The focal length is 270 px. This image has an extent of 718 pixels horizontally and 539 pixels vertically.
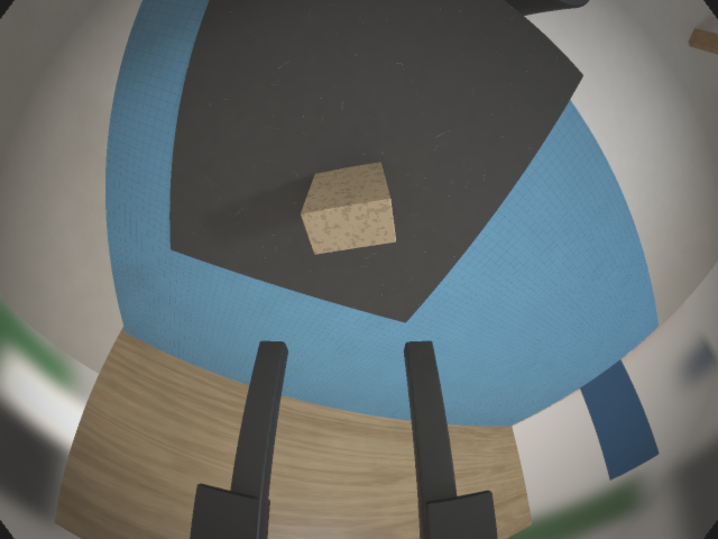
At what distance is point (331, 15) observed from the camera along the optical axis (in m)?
0.15

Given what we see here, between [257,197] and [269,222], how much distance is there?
0.03 m

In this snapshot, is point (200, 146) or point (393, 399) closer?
point (200, 146)

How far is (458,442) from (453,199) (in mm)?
824

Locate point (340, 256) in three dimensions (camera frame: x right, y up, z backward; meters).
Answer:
(-0.021, 0.015, -0.310)

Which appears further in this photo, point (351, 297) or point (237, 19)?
point (351, 297)

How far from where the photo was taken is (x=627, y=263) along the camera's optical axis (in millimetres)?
323

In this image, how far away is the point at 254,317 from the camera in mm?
385

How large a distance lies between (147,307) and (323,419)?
1.520ft

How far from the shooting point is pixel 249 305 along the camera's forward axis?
14.51 inches

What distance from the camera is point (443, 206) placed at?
0.879ft

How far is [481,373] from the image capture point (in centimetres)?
52.2

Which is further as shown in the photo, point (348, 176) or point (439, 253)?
point (439, 253)

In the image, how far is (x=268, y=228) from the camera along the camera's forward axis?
0.28 meters

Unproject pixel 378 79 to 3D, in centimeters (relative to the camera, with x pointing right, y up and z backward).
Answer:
(1.6, 15.8, -18.8)

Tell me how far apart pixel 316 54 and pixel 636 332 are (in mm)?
1011

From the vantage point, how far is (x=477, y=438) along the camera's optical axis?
0.78m
